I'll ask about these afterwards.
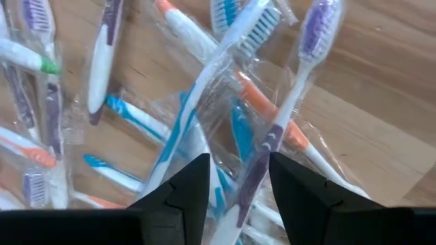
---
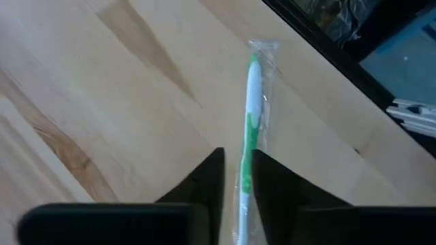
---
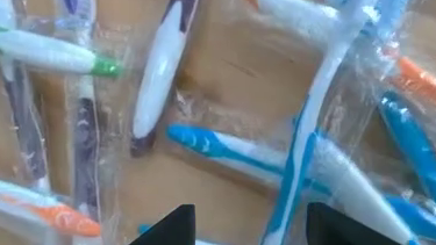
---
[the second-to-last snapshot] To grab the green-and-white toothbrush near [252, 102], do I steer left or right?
right

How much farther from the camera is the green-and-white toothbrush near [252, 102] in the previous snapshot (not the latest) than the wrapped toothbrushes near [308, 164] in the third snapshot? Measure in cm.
5.7 centimetres

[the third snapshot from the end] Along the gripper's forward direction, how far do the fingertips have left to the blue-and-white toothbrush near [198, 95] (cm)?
2.0 centimetres

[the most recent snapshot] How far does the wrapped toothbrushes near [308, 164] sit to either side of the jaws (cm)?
2.1 centimetres to the right

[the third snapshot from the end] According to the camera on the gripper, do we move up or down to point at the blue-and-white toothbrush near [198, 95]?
up

